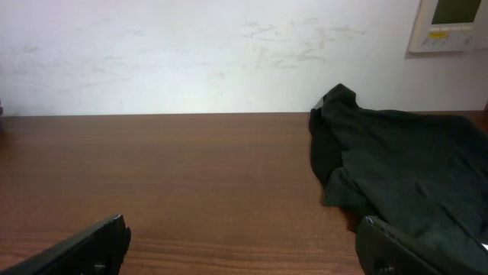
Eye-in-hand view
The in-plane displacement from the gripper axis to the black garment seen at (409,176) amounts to 0.23 metres right and 0.12 metres down.
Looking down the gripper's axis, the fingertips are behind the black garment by 0.21 metres.
